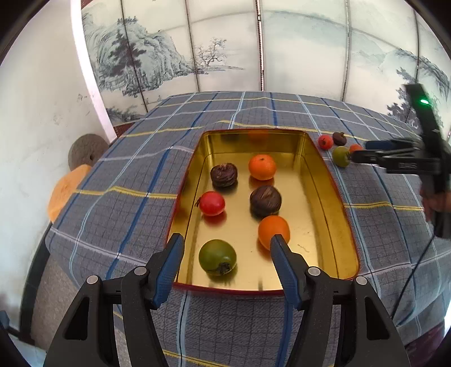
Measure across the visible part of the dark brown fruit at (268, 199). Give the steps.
True span ≈ 3.9 cm
Opposite edges: (250, 204), (281, 196)
Span in pixels = √((281 - 250)² + (204 - 196)²) = 32 px
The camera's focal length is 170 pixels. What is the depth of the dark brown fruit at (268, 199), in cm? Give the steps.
Distance = focal length × true span / span in pixels = 170 × 3.9 / 32 = 20.7 cm
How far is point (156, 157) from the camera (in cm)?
30.5
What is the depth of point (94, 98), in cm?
113.7
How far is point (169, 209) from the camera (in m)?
0.236
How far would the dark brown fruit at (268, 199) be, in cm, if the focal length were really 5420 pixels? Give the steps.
Distance = focal length × true span / span in pixels = 5420 × 3.9 / 32 = 660.6 cm
